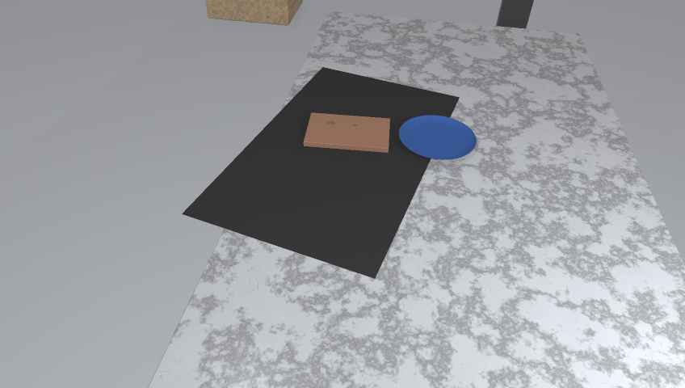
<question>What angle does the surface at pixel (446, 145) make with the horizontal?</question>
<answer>0 degrees</answer>
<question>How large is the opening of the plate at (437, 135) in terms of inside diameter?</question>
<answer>17.4 cm</answer>
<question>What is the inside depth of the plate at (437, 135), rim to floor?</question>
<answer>1.0 cm</answer>
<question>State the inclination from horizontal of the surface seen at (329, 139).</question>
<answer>1 degree</answer>
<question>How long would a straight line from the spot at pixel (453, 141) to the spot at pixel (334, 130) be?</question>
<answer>27.5 cm</answer>
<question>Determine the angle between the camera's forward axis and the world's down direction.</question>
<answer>49 degrees</answer>
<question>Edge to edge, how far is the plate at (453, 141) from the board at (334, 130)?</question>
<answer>2.2 cm</answer>
